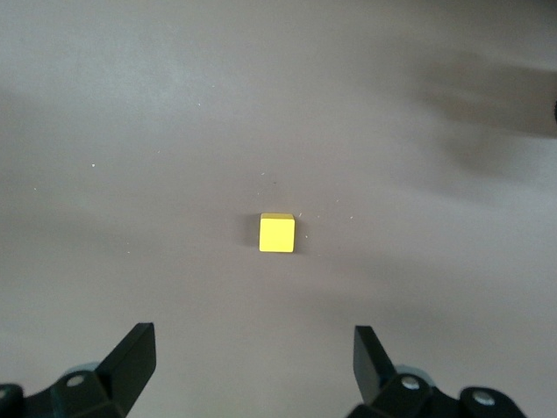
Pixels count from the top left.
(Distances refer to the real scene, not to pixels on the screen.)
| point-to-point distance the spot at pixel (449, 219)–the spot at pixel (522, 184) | 4.9 inches |
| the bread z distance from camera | Not in the image |
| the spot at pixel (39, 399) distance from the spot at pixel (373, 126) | 19.9 inches |
